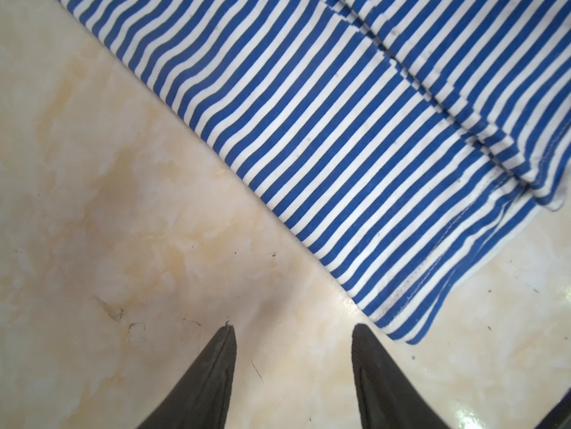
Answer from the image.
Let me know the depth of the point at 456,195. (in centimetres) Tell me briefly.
About 13.7 cm.

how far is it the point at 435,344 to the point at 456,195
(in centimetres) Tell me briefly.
Just about 8.5 cm.

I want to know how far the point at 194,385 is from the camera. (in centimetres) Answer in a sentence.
The point at 194,385 sits about 6.6 cm away.

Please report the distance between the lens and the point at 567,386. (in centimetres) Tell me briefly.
Maybe 14.5 cm.

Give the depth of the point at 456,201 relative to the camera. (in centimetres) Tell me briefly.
13.7 cm or so.

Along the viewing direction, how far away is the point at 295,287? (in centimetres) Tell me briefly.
Somewhere near 14.8 cm.

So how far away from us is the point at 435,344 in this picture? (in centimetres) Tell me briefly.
About 14.7 cm.

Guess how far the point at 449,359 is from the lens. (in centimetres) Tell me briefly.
Roughly 14.7 cm from the viewpoint.

